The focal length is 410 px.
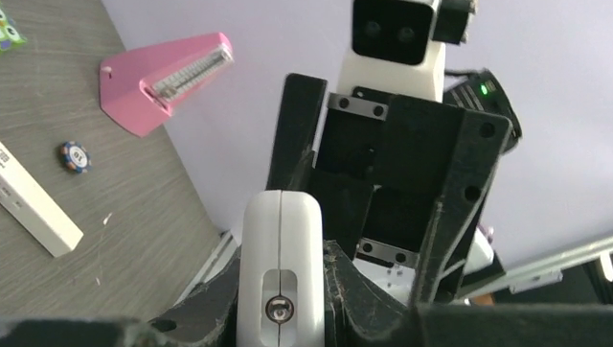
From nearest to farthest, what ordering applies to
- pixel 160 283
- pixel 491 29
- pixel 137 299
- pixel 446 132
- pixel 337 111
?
pixel 446 132 → pixel 337 111 → pixel 137 299 → pixel 160 283 → pixel 491 29

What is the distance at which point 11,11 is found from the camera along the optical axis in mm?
505

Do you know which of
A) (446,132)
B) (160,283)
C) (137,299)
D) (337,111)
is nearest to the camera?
(446,132)

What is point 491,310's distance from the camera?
0.036 meters

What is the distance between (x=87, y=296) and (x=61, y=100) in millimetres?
257

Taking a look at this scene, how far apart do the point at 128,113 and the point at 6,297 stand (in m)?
0.339

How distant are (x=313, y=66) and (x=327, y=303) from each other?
0.724m

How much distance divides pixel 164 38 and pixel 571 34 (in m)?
0.729

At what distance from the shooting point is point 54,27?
57.3cm

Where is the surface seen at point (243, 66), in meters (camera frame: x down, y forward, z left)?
(-0.199, 0.782, 0.118)

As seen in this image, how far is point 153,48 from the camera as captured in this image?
0.633 meters

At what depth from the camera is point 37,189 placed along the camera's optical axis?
39.8 cm

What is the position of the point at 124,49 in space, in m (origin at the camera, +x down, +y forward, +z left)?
(-0.223, 0.750, 0.330)

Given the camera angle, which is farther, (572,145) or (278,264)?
(572,145)

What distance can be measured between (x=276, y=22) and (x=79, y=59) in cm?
33.8

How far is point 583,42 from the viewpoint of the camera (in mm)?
736

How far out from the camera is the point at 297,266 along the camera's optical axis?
7.9 centimetres

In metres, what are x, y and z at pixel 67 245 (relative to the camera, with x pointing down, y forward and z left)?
(0.073, 0.409, 0.242)

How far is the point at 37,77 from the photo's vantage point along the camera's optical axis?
0.502 meters

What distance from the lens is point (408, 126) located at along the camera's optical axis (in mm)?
222

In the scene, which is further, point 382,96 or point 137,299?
point 137,299

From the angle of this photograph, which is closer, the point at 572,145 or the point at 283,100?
the point at 283,100

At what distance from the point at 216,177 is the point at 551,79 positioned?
64.8cm
